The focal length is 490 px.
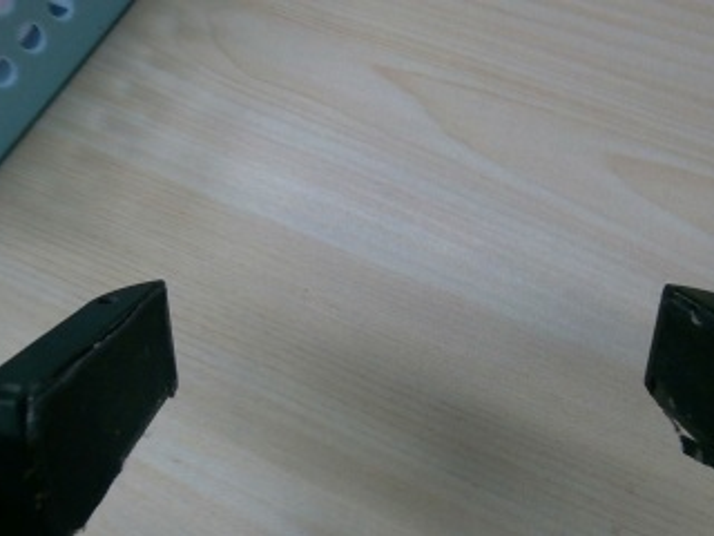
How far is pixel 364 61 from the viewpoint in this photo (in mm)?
176

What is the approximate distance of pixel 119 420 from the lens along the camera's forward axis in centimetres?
7.1

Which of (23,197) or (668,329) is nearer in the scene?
(668,329)

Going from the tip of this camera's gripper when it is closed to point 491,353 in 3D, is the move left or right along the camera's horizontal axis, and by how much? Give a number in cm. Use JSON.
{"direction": "right", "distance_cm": 2.9}

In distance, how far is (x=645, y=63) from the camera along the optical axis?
17.0 cm

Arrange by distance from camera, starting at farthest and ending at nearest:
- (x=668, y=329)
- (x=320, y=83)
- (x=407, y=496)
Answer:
(x=320, y=83), (x=407, y=496), (x=668, y=329)

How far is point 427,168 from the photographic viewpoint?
0.161 m

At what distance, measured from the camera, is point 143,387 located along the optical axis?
78 mm

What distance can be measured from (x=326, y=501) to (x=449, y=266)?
7.6 cm

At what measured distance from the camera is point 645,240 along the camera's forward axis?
15.0 centimetres

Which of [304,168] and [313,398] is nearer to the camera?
[313,398]

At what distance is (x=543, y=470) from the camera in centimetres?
13.2

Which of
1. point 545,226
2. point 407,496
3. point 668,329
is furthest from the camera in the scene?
point 545,226

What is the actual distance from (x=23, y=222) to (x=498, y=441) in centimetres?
16.6

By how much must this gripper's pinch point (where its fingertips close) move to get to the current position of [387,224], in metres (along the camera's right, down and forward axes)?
(-0.001, -0.020, 0.044)

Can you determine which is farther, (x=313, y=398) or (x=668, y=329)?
(x=313, y=398)

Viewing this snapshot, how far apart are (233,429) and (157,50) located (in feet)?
0.461

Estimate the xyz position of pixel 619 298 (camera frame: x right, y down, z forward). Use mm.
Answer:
(79, 9, 145)

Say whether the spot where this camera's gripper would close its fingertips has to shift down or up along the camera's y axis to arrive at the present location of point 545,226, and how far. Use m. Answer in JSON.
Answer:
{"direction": "up", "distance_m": 0.020}

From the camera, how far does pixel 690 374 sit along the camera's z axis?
0.076 meters

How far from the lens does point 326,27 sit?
18.1cm

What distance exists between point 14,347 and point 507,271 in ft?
0.503

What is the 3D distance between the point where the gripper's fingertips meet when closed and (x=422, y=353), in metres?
0.037

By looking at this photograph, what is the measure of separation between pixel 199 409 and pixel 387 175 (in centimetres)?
9.3

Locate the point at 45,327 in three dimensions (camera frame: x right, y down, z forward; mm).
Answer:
(-96, 18, 151)

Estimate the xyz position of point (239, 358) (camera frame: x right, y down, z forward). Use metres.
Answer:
(-0.035, 0.027, 0.145)

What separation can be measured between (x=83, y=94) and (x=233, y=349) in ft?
0.367
